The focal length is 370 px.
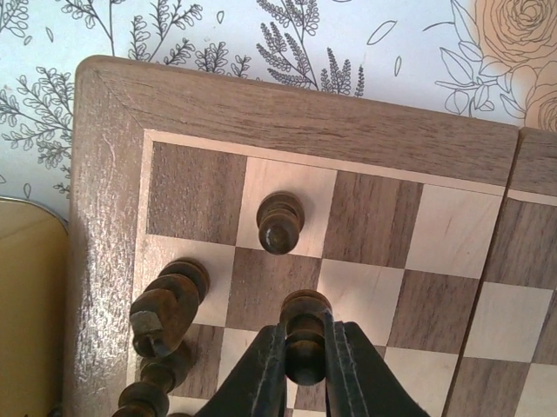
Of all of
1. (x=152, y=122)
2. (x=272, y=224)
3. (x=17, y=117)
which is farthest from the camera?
(x=17, y=117)

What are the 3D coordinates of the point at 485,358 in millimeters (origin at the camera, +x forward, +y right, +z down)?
(136, 79, 57)

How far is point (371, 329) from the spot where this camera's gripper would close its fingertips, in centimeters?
4.7

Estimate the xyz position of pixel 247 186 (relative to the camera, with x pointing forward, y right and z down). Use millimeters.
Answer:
(123, -10, -7)

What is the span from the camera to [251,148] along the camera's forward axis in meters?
0.121

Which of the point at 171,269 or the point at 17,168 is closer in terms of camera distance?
the point at 171,269

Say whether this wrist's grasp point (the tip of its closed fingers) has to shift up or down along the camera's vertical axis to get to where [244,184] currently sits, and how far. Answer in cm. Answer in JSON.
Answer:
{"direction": "up", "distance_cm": 4.3}

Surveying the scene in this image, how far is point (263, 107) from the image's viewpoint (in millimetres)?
118

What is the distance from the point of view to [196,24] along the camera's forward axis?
0.448 ft

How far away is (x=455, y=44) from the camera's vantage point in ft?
0.448

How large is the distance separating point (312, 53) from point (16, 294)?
4.98 inches

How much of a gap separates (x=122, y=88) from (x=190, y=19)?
3.9 cm

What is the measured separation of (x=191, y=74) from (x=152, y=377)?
95mm

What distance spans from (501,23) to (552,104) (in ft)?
0.125

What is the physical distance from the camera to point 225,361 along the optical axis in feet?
0.449

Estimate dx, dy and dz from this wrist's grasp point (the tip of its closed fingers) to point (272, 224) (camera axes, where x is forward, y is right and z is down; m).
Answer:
(0.005, -0.010, -0.031)

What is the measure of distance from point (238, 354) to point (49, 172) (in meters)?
0.099

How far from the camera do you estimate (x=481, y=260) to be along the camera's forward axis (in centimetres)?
12.7

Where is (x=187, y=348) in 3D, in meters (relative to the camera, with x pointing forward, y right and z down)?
(0.135, -0.032, 0.050)

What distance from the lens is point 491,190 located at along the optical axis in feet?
0.402

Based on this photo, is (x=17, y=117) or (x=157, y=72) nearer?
(x=157, y=72)

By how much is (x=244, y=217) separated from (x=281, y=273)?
0.076 feet

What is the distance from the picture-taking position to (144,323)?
95 millimetres

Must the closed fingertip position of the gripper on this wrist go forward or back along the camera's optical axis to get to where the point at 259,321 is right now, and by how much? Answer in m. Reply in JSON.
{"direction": "forward", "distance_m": 0.039}

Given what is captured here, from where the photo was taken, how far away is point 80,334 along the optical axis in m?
0.136

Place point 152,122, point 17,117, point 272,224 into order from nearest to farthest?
point 272,224 → point 152,122 → point 17,117

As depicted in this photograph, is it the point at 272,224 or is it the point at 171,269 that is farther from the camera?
the point at 171,269
